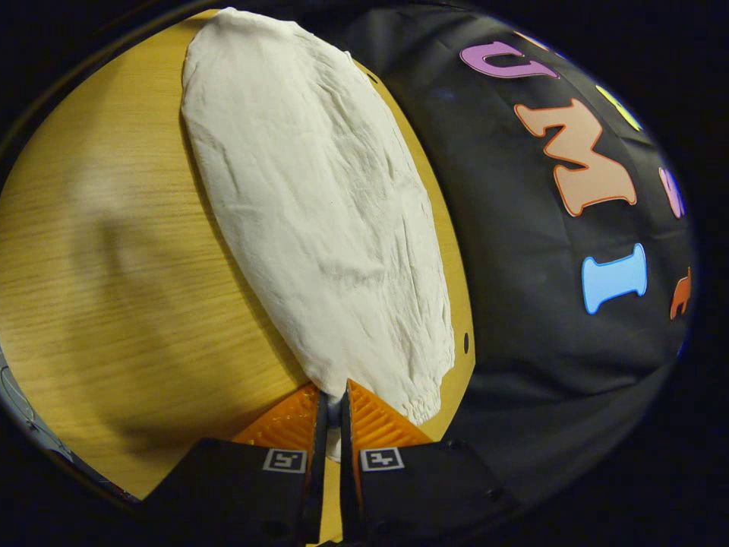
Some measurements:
Camera-to-spot at pixel (186,254) range in metres?
=> 0.078
Does this frame include the black cloth booth wall?
=> yes
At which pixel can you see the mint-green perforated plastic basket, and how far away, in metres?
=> mint-green perforated plastic basket not found
Next, the distance between the spot at pixel (268,308) and the spot at pixel (183,160). Use metres.
=> 0.091
